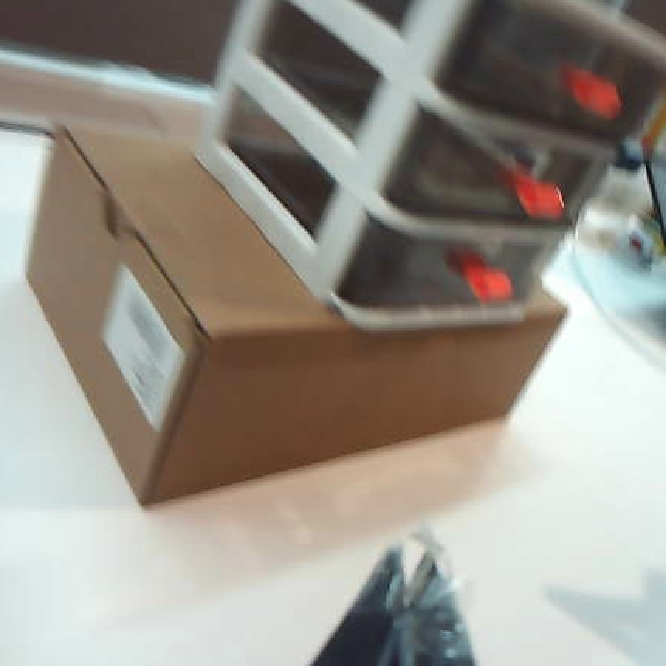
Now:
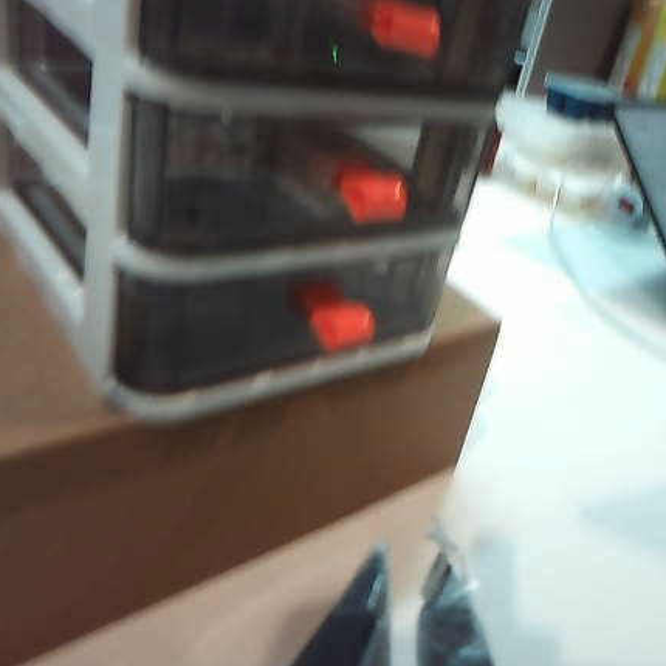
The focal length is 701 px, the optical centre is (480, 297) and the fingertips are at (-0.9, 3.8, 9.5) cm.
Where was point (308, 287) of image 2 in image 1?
[463, 254]
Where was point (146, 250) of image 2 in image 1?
[391, 205]
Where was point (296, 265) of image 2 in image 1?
[475, 235]
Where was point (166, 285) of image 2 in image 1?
[399, 232]
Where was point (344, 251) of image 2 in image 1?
[502, 232]
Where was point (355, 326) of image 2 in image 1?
[500, 285]
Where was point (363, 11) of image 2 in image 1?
[564, 77]
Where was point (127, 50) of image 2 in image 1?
[424, 79]
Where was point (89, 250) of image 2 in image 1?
[337, 197]
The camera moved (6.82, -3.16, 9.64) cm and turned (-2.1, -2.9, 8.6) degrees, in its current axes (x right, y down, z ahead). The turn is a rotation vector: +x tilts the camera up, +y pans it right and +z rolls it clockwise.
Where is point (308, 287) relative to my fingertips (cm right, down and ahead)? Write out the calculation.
In image 1: (463, 254)
Lens distortion: small
Corrected for the turn = (463, 254) rotated by (2.1, 2.9, -8.6) degrees = (490, 229)
Disparity in x = 490 - 308 = 182 px
Pixels from centre = 490 - 480 = 10 px
Depth = (focal length * move right - pixels from centre * move ahead) / disparity = (701 * 6.82 - 10 * 9.64) / 182 = (4780.82 - 96.4) / 182 = 4684.42 / 182 = 25.7 cm
Right of the camera = (x - centre x) * depth / focal length = (308 - 480) * 25.7 / 701 = -6.3 cm
Down from the camera = (y - centre y) * depth / focal length = (287 - 297) * 25.7 / 701 = -0.4 cm
From the fingertips = (right, down, depth) - fingertips = (-6.3, -0.4, 25.7) - (-0.9, 3.8, 9.5) = (-5.4, -4.2, 16.2) cm
Between the fingers? no
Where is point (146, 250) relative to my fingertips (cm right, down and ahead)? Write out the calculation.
In image 1: (391, 205)
Lens distortion: small
Corrected for the turn = (391, 205) rotated by (2.1, 2.9, -8.6) degrees = (412, 191)
Disparity in x = 412 - 146 = 266 px
Pixels from centre = 412 - 480 = -68 px
Depth = (focal length * move right - pixels from centre * move ahead) / disparity = (701 * 6.82 - (-68) * 9.64) / 266 = (4780.82 - (-655.52)) / 266 = 5436.34 / 266 = 20.4 cm
Right of the camera = (x - centre x) * depth / focal length = (146 - 480) * 20.4 / 701 = -9.7 cm
Down from the camera = (y - centre y) * depth / focal length = (250 - 297) * 20.4 / 701 = -1.4 cm
From the fingertips = (right, down, depth) - fingertips = (-9.7, -1.4, 20.4) - (-0.9, 3.8, 9.5) = (-8.8, -5.2, 10.9) cm
Between the fingers? no
